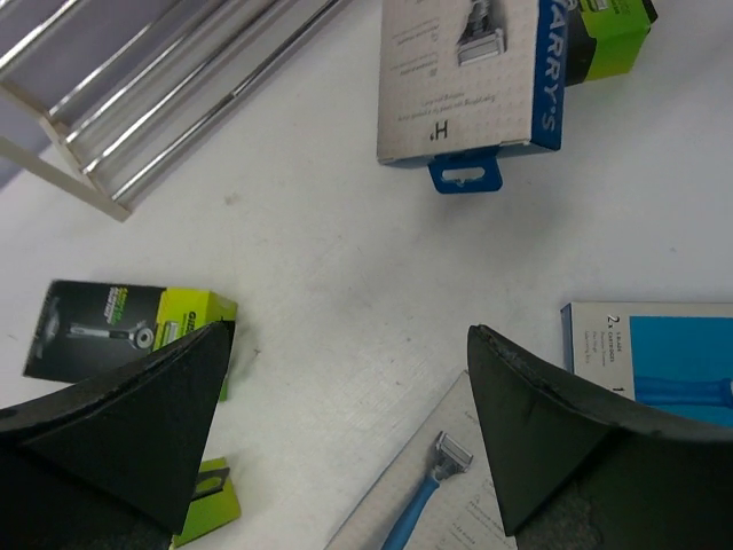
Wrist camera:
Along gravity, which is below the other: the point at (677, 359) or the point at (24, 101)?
The one that's lower is the point at (677, 359).

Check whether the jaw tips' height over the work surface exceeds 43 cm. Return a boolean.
false

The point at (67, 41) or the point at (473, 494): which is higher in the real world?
The one that's higher is the point at (67, 41).

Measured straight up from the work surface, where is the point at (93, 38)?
Relative to the work surface, the height of the point at (93, 38) is 5.7 cm.

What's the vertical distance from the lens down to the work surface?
The camera is 40.2 cm above the work surface.

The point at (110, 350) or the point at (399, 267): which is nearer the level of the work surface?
Of the point at (110, 350) and the point at (399, 267), the point at (399, 267) is lower.

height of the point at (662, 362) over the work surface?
The point at (662, 362) is 3.6 cm above the work surface.

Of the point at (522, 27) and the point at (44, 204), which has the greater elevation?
The one that's higher is the point at (522, 27).

